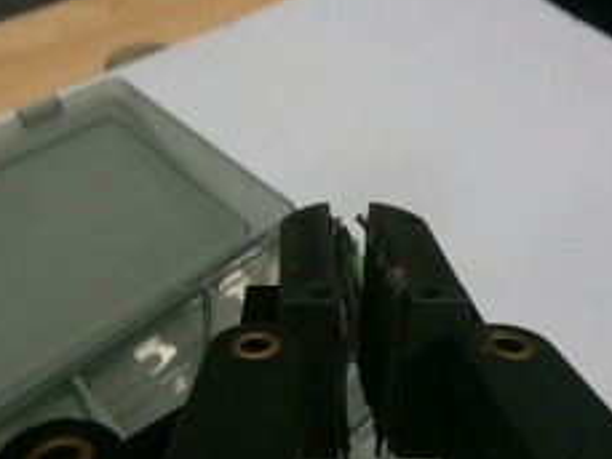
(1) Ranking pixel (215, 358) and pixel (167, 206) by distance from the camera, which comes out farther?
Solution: Pixel (167, 206).
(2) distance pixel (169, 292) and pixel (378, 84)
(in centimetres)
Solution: Approximately 19.2 centimetres.
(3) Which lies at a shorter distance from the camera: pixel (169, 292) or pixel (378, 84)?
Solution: Pixel (169, 292).
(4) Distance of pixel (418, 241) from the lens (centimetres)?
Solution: Approximately 9.5 centimetres.
